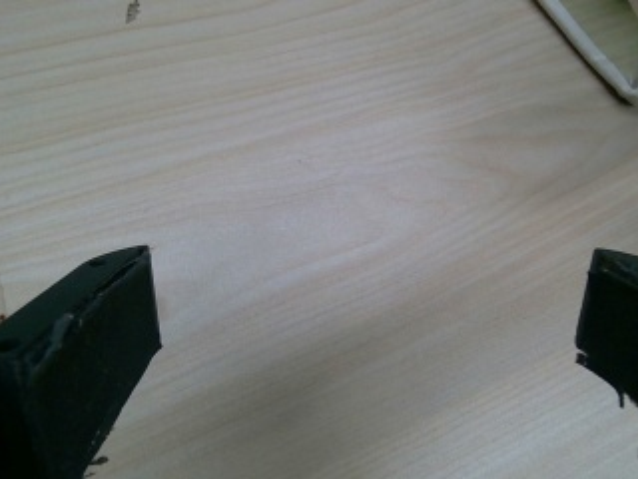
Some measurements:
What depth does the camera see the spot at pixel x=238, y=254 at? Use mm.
169 millimeters
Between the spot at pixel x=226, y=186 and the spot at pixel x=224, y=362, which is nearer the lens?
the spot at pixel x=224, y=362
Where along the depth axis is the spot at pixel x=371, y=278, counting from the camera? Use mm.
170 millimeters
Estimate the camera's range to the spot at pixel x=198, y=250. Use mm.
169 millimeters
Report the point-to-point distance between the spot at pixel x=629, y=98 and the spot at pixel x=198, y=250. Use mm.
222 millimeters
